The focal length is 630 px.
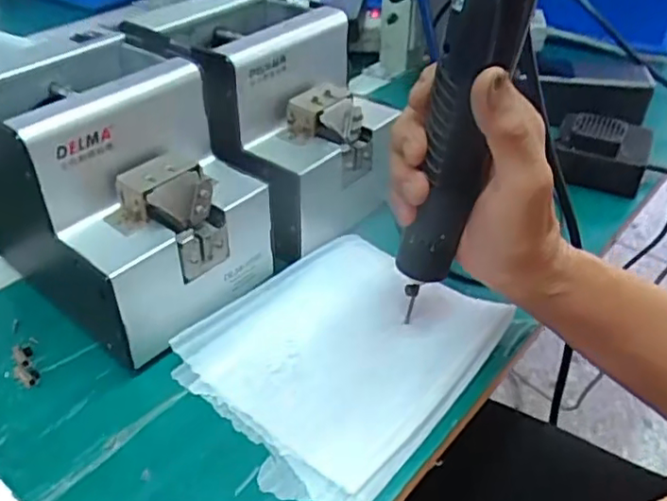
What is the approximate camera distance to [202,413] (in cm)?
36.2

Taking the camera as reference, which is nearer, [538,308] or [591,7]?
[538,308]

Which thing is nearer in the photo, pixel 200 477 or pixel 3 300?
pixel 200 477

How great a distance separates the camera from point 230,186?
1.301 ft

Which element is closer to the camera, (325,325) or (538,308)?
(538,308)

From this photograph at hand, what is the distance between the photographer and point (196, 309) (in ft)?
1.284

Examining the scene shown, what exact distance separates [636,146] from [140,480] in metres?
0.485

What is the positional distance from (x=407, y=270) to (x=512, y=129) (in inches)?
4.39

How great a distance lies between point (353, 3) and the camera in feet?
2.749

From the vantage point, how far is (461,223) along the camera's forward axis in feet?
1.217

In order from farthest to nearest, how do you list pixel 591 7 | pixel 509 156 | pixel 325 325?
pixel 591 7
pixel 325 325
pixel 509 156

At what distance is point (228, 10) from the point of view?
0.512 meters

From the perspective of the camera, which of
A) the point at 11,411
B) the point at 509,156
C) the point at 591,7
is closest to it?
the point at 509,156

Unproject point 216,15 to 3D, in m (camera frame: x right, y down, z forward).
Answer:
(-0.092, -0.185, 0.487)

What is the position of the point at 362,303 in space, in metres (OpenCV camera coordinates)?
(0.020, 0.037, 0.437)

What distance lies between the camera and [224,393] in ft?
1.200

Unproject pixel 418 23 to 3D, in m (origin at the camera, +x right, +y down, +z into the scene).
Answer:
(0.108, -0.291, 0.807)

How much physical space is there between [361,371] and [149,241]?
151mm

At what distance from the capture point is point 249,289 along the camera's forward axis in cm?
42.4

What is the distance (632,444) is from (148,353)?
1.156m

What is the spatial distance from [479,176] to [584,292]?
3.44 inches

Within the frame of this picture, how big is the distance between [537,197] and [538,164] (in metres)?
0.017

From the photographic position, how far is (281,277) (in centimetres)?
44.1
